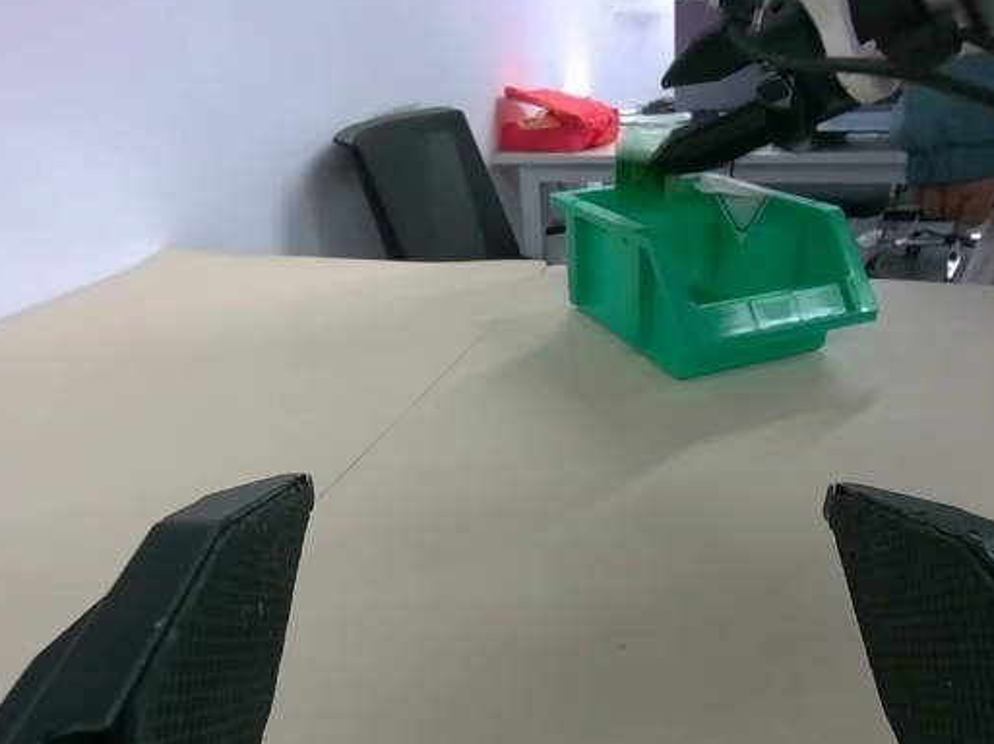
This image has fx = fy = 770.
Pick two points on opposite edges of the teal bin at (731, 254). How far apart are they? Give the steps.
Real span ≈ 19.6 cm
Endpoints: (569, 290), (849, 228)
Span in the image = √((849 − 569)² + (290 − 228)²) = 287 px
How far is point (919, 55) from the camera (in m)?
0.32
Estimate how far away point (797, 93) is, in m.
0.38
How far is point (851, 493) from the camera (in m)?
0.10
